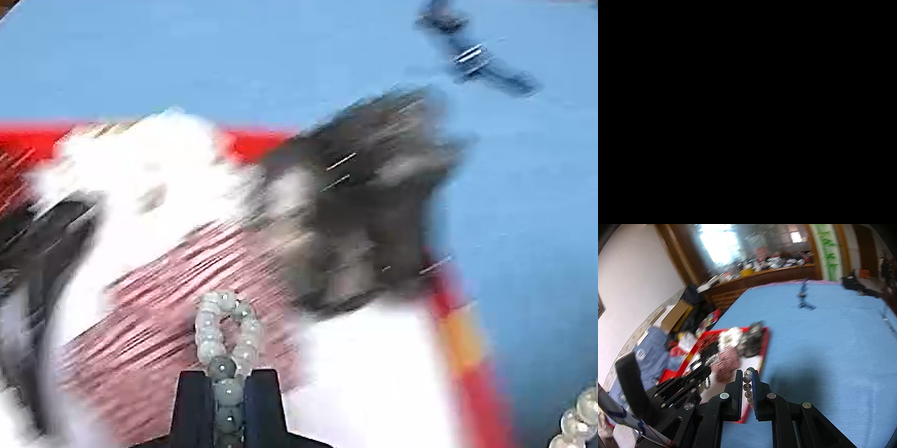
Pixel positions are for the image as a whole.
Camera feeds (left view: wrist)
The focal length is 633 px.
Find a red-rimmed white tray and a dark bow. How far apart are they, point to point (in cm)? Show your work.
Red-rimmed white tray: pixel (456, 304), depth ≈ 22.4 cm
Dark bow: pixel (358, 196), depth ≈ 23.4 cm
Difference across the image ≈ 5.4 cm
Depth difference = 23.4 - 22.4 = 1.0 cm
Straight-line distance = √(difference across the image² + depth difference²) = √(5.4² + 1.0²) = 5.5 cm
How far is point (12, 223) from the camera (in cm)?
23.0
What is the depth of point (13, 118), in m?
0.38
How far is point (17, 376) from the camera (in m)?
0.20
